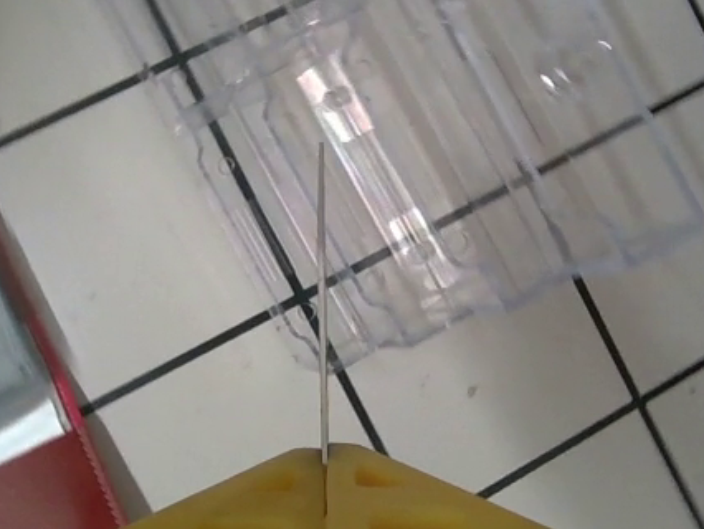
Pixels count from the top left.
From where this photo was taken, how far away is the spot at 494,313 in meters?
From the lens, the spot at 494,313 is about 0.257 m away.
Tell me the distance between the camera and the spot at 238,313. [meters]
From the viewpoint of this photo, the spot at 238,313 is 0.239 m away.
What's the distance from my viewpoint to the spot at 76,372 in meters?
The camera's distance to the spot at 76,372 comes out to 0.229 m.
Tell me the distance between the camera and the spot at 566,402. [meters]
Along the camera's viewing axis, the spot at 566,402 is 0.262 m out.
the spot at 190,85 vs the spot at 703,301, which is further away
Of the pair the spot at 190,85 and the spot at 703,301, the one farther out is the spot at 703,301.
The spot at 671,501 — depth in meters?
The distance between the lens and the spot at 671,501 is 0.270 m.
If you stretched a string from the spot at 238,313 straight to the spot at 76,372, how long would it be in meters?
The spot at 76,372 lies at a distance from the spot at 238,313 of about 0.061 m.
